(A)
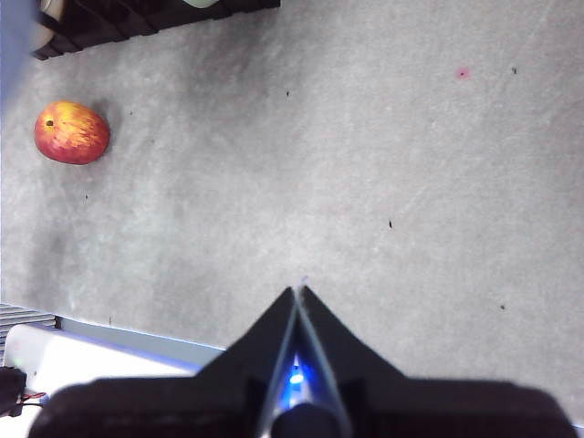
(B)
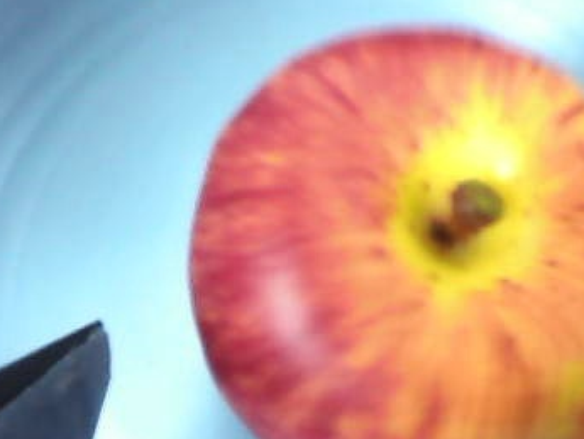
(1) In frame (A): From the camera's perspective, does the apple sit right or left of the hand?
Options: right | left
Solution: left
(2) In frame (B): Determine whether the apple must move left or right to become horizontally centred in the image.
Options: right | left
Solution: left
